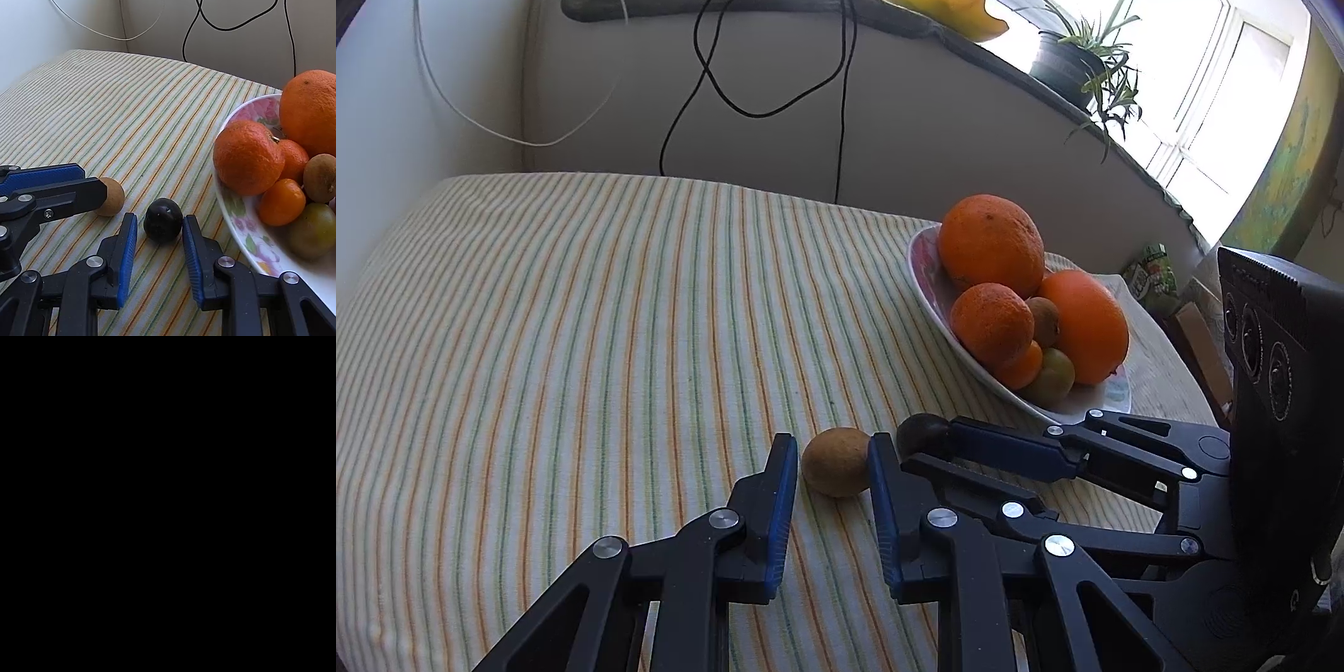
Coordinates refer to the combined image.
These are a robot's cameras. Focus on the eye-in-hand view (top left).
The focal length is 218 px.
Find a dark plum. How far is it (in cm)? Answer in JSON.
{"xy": [163, 220], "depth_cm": 11.5}
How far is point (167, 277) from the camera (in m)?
0.111
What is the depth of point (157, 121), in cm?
19.8
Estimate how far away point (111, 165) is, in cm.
16.8
